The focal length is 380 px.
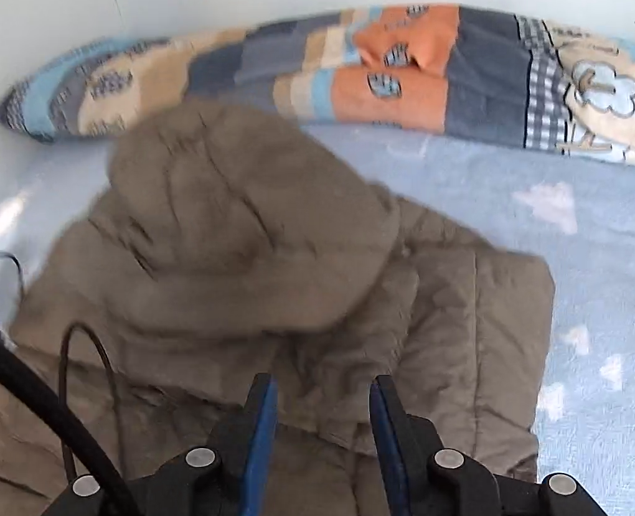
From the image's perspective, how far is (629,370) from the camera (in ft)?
0.785

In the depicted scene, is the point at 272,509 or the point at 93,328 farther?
the point at 93,328

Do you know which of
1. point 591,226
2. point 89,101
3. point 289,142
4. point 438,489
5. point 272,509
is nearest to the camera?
point 438,489

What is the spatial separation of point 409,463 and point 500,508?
0.024 metres

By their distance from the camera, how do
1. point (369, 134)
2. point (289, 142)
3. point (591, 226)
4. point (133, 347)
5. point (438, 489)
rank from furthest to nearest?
point (369, 134) > point (591, 226) > point (289, 142) > point (133, 347) > point (438, 489)

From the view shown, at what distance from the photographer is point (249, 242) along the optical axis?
0.281m

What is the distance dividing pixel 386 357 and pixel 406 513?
0.533 ft

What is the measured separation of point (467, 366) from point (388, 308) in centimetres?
6.3

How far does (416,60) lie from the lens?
1.614 ft

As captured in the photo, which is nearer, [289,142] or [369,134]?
[289,142]

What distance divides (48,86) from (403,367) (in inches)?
37.15

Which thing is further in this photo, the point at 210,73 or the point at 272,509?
the point at 210,73

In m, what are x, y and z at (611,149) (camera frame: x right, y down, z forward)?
(0.422, -0.167, 0.417)

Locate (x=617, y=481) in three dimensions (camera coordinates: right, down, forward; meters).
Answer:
(0.223, 0.159, 0.179)

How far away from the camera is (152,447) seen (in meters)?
0.229

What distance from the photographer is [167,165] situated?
0.304m

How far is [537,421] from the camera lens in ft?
0.768

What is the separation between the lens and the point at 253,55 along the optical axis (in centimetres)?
58.9

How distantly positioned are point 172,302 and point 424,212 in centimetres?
25.6

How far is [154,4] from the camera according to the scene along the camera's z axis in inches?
37.30

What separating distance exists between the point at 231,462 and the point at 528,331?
0.231 m

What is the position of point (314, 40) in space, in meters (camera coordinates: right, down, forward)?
(-0.006, -0.370, 0.575)

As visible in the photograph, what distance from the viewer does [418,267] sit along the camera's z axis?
283 mm
